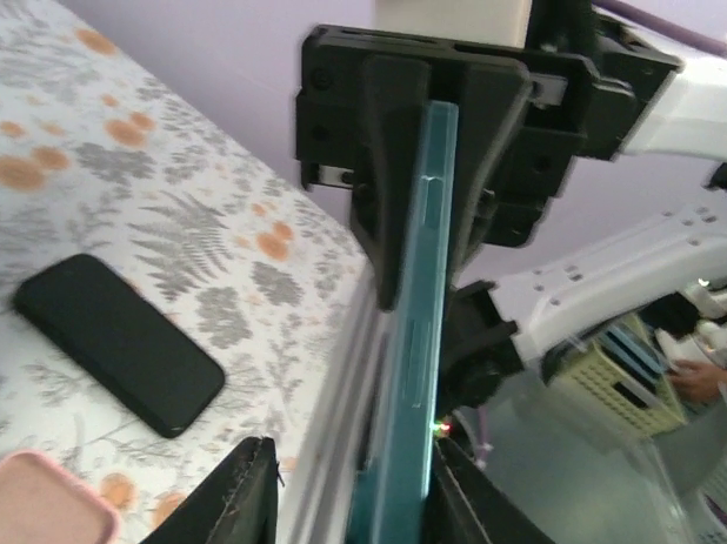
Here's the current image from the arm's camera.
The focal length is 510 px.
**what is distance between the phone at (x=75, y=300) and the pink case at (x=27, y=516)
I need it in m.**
0.145

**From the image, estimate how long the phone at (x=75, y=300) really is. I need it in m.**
0.149

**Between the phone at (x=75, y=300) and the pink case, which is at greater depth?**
phone

